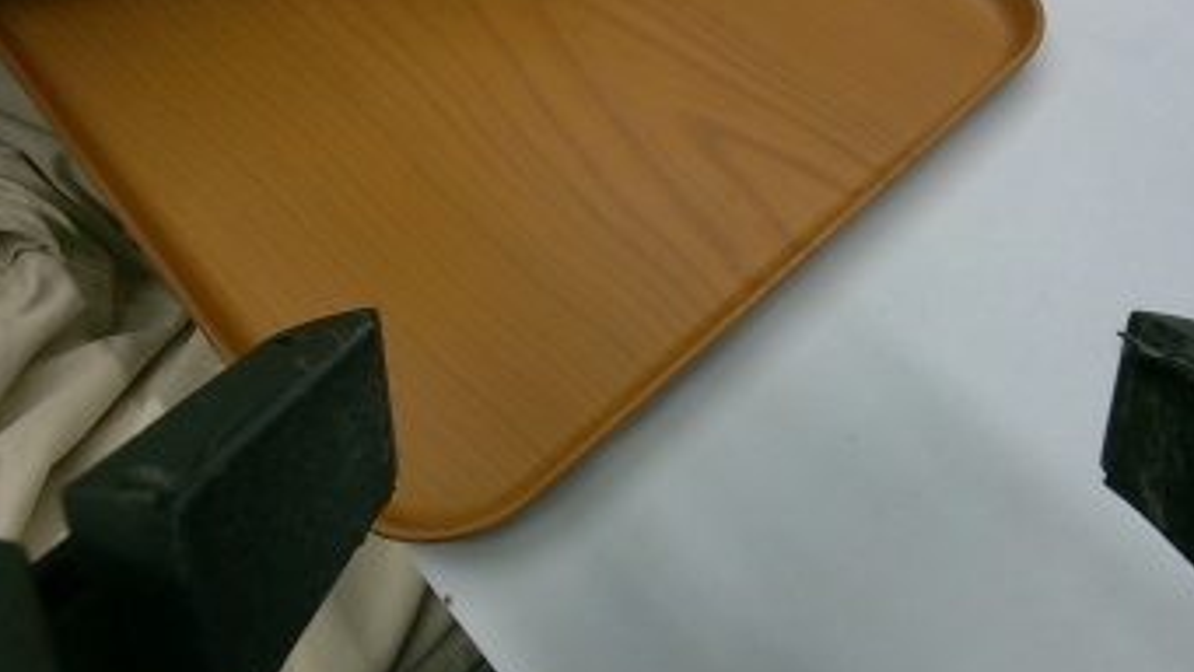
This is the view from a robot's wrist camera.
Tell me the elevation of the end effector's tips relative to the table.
83 mm.
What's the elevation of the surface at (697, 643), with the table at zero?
0 mm.
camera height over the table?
185 mm.
